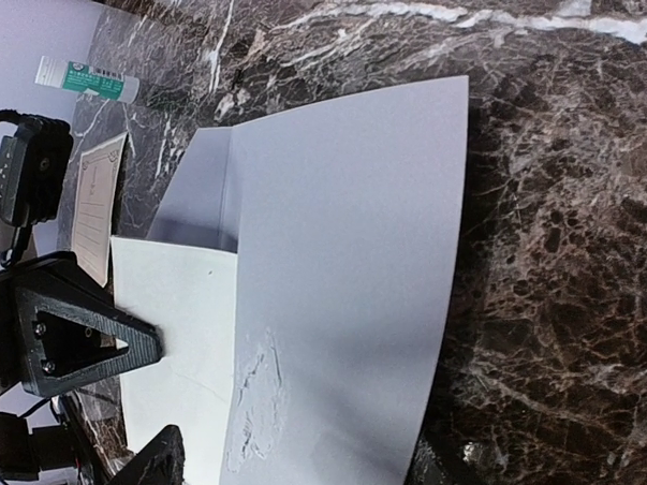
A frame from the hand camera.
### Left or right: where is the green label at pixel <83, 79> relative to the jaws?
Left.

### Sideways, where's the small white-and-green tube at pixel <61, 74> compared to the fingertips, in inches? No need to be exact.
7 in to the left.

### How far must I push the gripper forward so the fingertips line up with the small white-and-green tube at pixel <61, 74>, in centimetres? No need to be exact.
20 cm.

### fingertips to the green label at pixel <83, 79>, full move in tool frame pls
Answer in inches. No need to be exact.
7 in to the left; 4 in up; 8 in forward.

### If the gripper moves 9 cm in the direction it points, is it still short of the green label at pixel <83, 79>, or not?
Yes.

